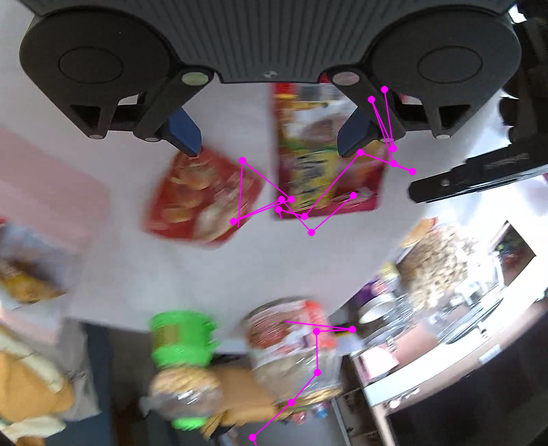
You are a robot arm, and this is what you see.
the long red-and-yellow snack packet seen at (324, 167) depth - 7.9 inches
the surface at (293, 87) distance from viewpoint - 6.0 inches
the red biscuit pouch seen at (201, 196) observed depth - 6.9 inches
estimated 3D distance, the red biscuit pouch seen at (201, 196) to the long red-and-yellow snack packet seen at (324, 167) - 3.9 inches
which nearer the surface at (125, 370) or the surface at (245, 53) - the surface at (245, 53)
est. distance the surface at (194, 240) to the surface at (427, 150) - 9.1 inches
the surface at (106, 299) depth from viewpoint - 9.8 inches
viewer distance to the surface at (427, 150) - 8.4 inches
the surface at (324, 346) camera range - 11.2 inches
